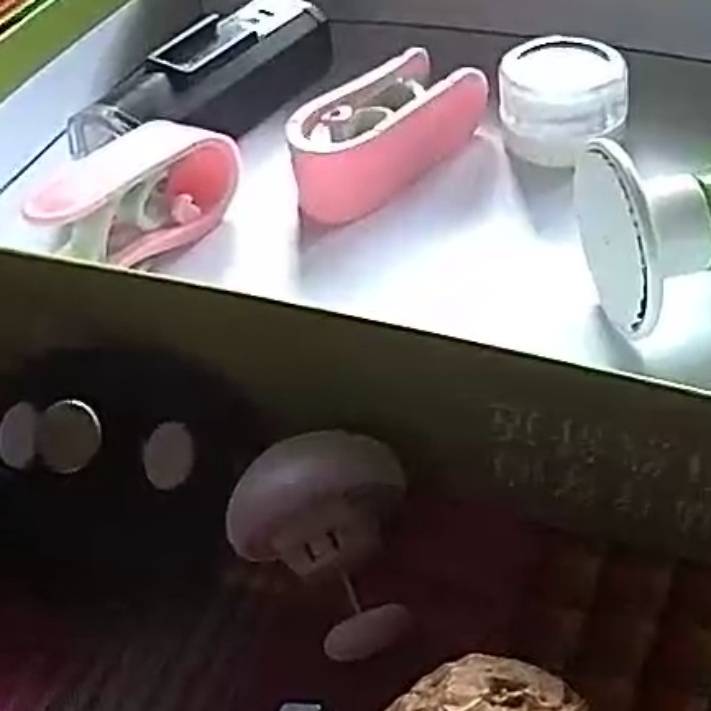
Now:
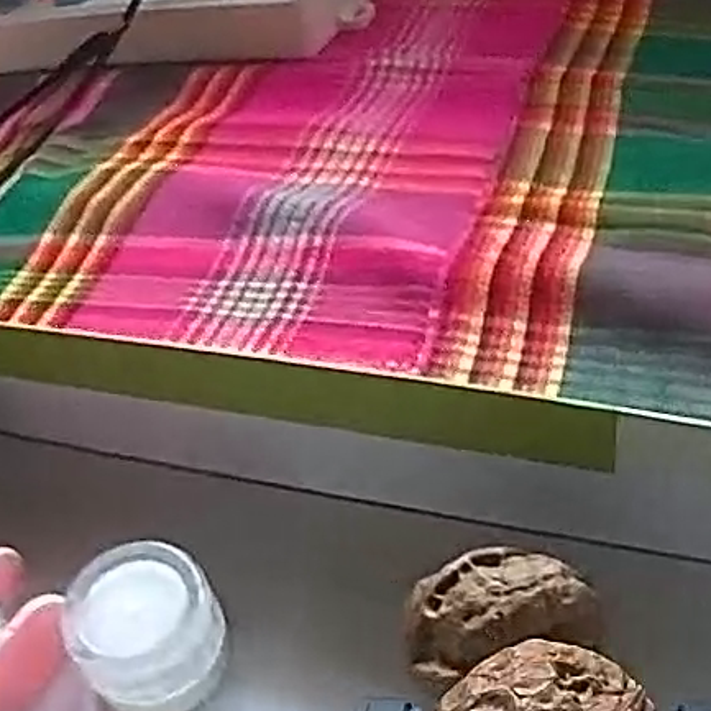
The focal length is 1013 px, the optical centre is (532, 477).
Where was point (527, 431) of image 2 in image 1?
out of view
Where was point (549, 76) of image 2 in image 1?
out of view
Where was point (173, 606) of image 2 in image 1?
[599, 67]
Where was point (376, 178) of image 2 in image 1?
out of view
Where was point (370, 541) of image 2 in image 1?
out of view
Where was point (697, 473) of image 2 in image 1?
out of view
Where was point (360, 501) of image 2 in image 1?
[710, 61]
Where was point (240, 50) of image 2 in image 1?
out of view
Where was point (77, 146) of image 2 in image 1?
out of view
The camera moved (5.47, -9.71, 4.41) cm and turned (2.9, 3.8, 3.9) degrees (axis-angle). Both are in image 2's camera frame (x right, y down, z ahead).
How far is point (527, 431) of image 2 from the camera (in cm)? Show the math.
Same point in image 1: out of view, so can't triangulate
Estimated depth ≈ 17.0 cm
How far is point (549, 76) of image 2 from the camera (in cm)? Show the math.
Same point in image 1: out of view, so can't triangulate
Estimated depth ≈ 32.2 cm
